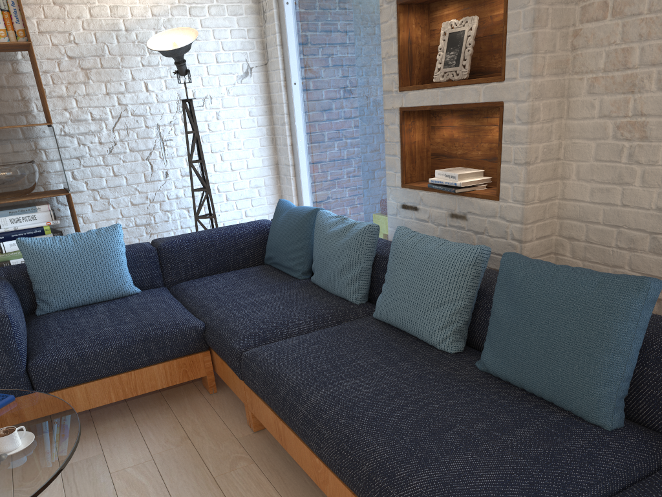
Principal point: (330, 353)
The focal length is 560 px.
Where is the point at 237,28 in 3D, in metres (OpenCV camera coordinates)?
(-0.67, -2.33, 4.04)

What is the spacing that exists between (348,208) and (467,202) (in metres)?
1.56

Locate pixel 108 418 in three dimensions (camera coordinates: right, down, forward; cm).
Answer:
(-108, 31, 274)

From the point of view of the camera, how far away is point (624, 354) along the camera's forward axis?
1.52 metres

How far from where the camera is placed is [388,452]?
156cm

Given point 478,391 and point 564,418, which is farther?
point 478,391

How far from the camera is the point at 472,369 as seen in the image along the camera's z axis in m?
1.96

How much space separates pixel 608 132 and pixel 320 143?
2389 millimetres

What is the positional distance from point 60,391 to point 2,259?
1496 millimetres

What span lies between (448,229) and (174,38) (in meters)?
2.32

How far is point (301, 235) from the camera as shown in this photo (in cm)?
313

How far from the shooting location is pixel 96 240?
9.84 feet

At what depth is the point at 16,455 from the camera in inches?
67.2

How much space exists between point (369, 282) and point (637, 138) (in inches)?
48.9

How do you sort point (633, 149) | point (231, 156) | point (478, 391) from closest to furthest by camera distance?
point (478, 391) → point (633, 149) → point (231, 156)

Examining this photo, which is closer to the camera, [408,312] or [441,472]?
[441,472]

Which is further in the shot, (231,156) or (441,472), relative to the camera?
(231,156)

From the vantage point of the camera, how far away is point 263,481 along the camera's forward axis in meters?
2.18

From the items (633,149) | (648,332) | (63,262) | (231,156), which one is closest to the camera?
(648,332)

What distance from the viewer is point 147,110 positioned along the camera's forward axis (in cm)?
393

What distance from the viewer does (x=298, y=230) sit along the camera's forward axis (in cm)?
314

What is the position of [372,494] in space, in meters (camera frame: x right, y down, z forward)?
(0.11, 0.38, 1.52)

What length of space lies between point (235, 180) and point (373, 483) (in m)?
3.44
